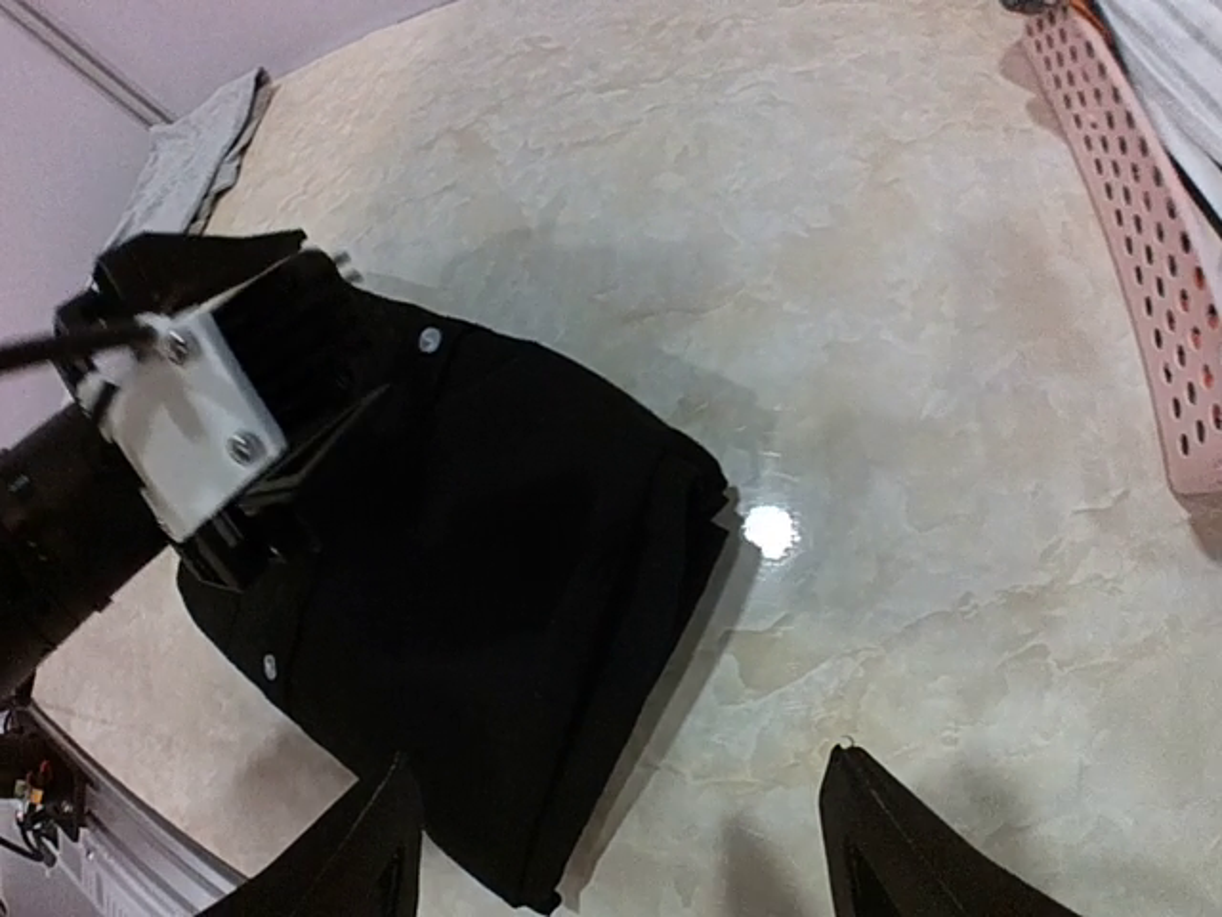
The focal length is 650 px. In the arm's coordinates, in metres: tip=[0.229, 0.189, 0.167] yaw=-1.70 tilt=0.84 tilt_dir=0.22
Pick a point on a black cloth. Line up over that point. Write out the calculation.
Black cloth: at (485, 616)
Spot straight below the gripper: (769, 720)
Gap right in the picture ≈ -0.097 m
Gap up in the picture ≈ 0.043 m
Picture right, in the arm's axes = (cos(yaw), sin(yaw)) = (cos(-1.70), sin(-1.70)) = (-0.129, -0.992)
Picture up, in the arm's axes = (-sin(yaw), cos(yaw)) = (0.992, -0.129)
Move = gap right * picture right + gap up * picture up = -0.097 * (-0.129, -0.992) + 0.043 * (0.992, -0.129) = (0.055, 0.091) m
Goal = tip + move = (0.229, 0.189) + (0.055, 0.091) = (0.284, 0.280) m
Distance to move = sqrt(0.055^2 + 0.091^2) = 0.106 m
Lined up to begin with (within 0.02 m)? 0.106 >= 0.02, so no
